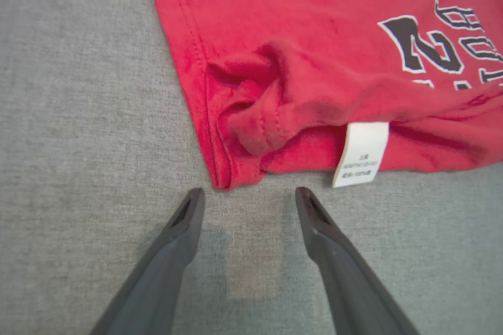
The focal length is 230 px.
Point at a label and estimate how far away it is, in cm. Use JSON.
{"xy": [361, 153], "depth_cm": 10.5}
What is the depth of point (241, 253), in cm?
10.2
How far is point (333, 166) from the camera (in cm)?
11.2
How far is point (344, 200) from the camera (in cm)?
12.2
